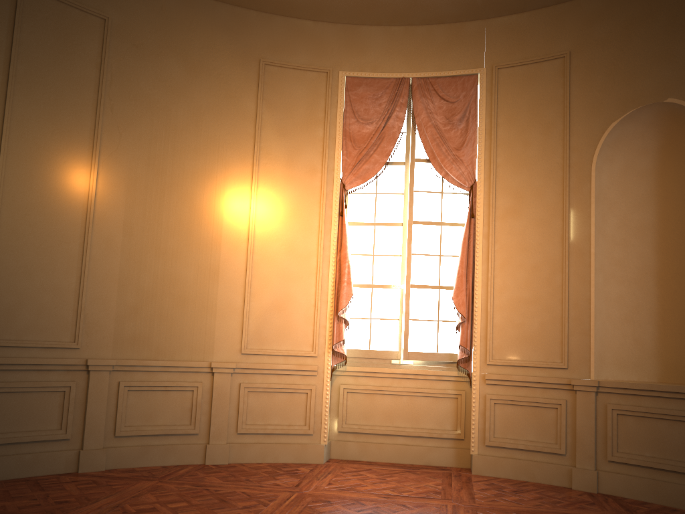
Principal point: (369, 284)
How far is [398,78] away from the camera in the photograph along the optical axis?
5847mm

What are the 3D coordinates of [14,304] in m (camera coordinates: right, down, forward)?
(-2.67, 0.15, 4.45)

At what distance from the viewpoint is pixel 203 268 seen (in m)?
5.35

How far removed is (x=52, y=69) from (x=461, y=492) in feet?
15.2

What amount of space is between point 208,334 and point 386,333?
1673 millimetres

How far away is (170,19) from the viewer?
17.6 ft

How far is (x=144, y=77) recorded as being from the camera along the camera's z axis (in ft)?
17.1

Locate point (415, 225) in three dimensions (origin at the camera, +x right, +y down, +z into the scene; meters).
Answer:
(0.44, -0.57, 5.76)

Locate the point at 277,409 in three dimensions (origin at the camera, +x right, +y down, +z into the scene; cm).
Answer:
(-85, 115, 545)

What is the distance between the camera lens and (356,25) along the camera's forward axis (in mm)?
5907

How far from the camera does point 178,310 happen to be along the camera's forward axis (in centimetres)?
523

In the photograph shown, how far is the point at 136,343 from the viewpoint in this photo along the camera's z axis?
5.03 metres

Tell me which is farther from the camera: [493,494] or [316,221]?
[316,221]

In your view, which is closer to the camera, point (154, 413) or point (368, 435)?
point (154, 413)

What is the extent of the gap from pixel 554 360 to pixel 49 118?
4576 millimetres

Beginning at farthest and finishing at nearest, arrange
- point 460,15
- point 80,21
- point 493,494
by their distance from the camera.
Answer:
point 460,15 > point 80,21 > point 493,494

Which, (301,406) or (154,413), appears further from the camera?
(301,406)

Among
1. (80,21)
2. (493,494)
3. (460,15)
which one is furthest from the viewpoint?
(460,15)

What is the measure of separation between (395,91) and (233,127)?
1.61 metres

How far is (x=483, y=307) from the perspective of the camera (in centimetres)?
540

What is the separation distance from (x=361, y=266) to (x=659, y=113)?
294 cm

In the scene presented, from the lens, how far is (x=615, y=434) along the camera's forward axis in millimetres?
4716

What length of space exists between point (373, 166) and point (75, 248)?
2728mm
